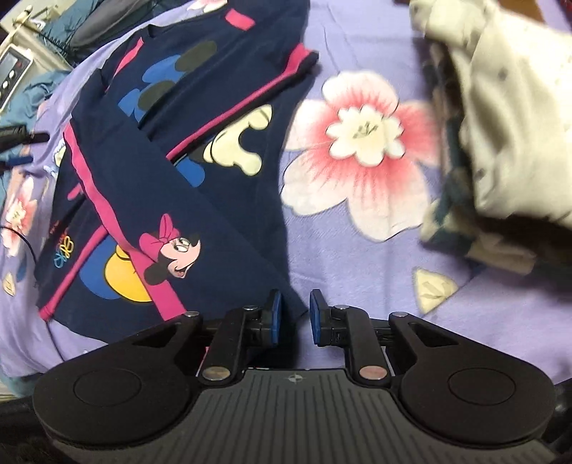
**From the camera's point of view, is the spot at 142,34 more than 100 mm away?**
Yes.

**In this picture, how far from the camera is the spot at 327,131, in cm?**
20 cm.

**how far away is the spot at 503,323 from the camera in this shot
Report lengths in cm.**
13 cm.

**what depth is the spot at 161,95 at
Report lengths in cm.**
27 cm.

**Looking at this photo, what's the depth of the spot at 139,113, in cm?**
27 cm.

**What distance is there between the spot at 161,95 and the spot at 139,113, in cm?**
4 cm.

